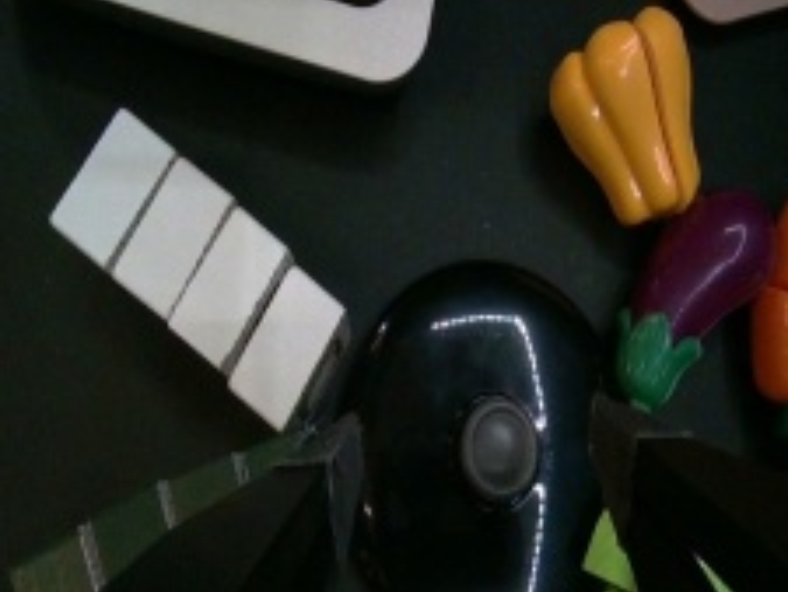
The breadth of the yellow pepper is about 5.1 centimeters.
